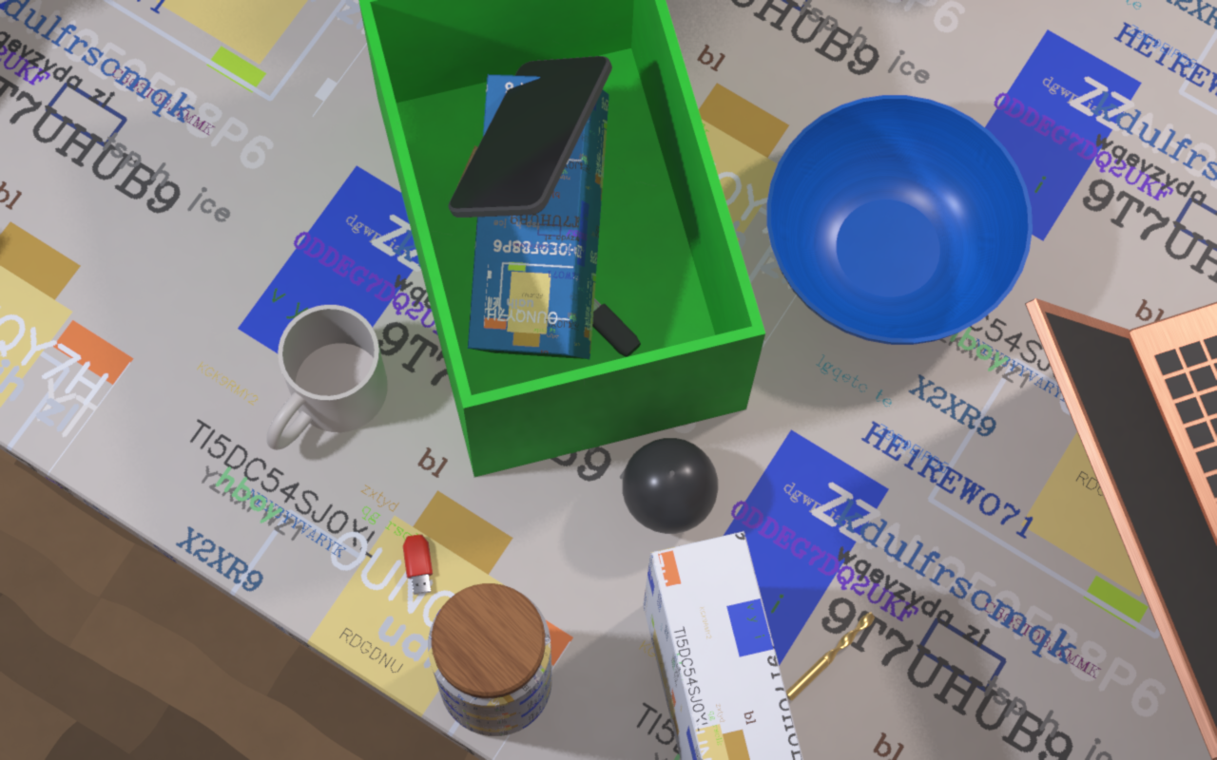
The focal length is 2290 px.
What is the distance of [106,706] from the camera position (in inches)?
85.90

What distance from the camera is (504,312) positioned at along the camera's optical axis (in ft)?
5.153

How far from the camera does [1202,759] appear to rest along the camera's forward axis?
5.138 feet

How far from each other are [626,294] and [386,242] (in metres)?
0.179

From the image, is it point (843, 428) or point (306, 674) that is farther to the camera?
point (306, 674)

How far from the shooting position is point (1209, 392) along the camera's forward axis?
163.2cm

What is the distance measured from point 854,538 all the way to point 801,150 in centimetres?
28.0

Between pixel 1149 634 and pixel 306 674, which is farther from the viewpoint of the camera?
pixel 306 674

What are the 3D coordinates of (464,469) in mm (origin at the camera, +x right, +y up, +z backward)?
(-102, -64, -1620)

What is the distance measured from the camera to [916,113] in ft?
5.417

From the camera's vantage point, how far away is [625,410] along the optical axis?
1558mm

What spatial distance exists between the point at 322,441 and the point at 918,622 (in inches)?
17.23

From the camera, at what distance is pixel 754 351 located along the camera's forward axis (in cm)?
150.6

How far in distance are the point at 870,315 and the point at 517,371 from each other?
25.6cm

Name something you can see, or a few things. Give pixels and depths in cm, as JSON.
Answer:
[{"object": "mug", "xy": [328, 369], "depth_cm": 163.6}, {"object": "ball", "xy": [669, 485], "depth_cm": 155.0}]

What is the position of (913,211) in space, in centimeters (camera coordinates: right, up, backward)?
(22.3, 12.4, -167.9)

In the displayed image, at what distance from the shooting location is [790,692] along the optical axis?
1.568 metres

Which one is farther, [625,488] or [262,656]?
[262,656]
